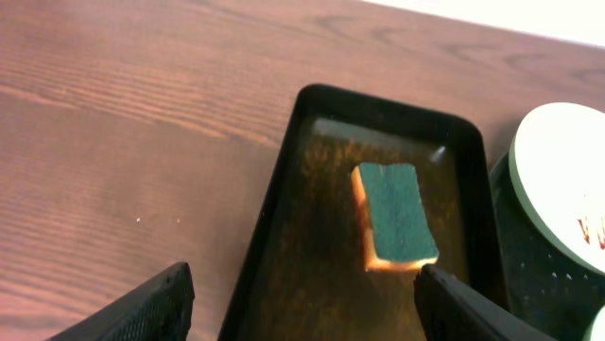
### To tow the sponge toward the nearer side edge of the picture, do you pull it left?
no

### When the sponge is dragged toward the photo's centre, which side of it trails, right or left?
right

